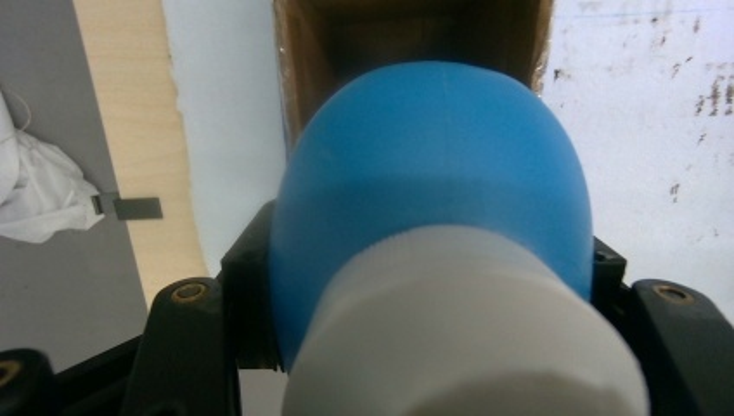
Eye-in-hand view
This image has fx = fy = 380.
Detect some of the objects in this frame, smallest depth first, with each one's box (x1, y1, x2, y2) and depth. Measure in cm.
brown cardboard box: [274, 0, 550, 149]; 22.6 cm
white plastic bag: [0, 94, 104, 243]; 102.2 cm

